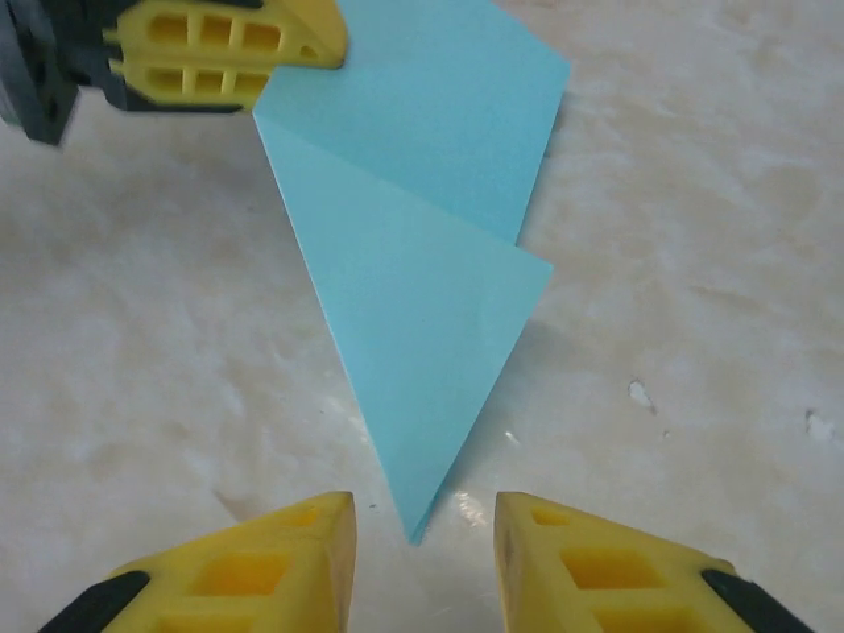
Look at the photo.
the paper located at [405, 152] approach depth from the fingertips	10 centimetres
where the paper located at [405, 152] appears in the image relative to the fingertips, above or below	Above
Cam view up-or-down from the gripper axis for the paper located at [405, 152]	Up
